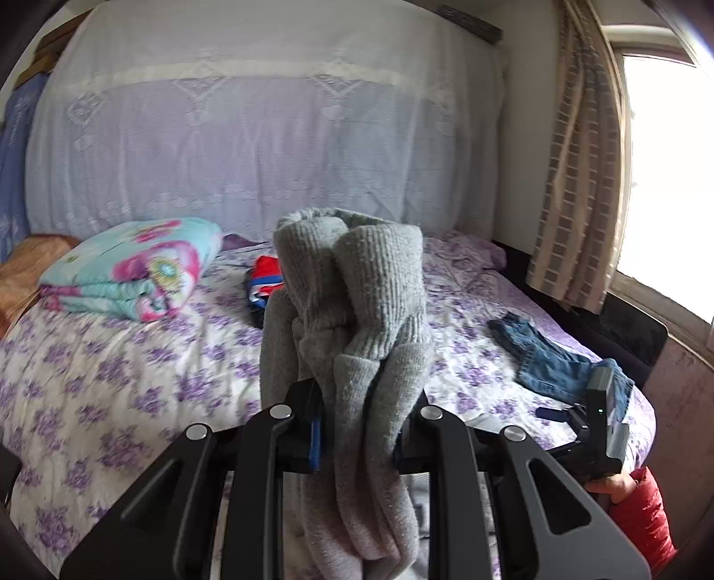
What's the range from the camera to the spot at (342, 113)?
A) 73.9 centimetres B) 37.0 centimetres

A)

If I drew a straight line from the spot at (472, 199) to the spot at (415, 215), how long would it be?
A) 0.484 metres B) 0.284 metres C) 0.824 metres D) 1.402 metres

B)

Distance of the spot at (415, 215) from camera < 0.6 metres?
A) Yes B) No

B)

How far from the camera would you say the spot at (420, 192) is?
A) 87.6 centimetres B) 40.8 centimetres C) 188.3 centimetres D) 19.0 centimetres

A)

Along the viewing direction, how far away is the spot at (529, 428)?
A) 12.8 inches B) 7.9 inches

A)

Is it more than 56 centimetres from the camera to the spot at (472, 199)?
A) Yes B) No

A)

